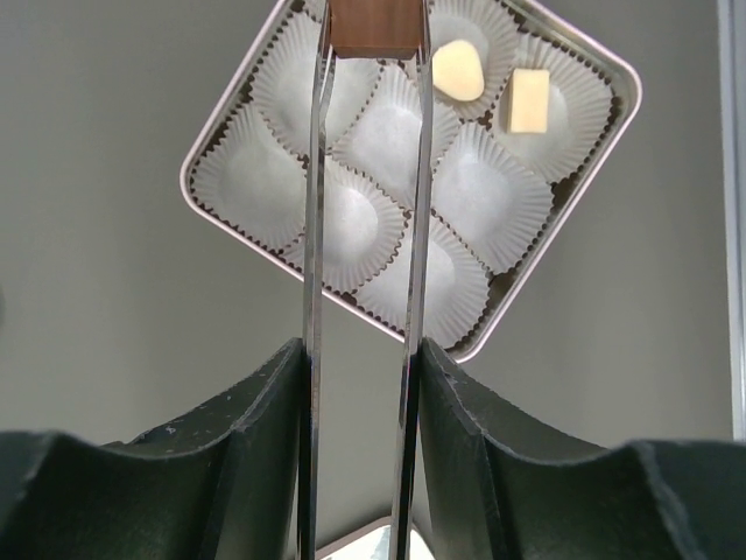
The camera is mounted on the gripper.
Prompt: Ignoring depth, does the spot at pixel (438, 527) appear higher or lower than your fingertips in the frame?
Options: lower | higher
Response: lower

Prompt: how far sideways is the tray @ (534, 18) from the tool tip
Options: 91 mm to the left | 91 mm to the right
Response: 91 mm to the right

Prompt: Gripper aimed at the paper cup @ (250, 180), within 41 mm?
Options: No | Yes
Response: No

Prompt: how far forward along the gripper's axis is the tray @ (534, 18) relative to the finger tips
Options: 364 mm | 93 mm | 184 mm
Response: 184 mm

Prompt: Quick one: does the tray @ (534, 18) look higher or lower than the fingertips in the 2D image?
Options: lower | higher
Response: higher

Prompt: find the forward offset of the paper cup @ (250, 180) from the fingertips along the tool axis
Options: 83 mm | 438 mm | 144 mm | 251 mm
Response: 144 mm

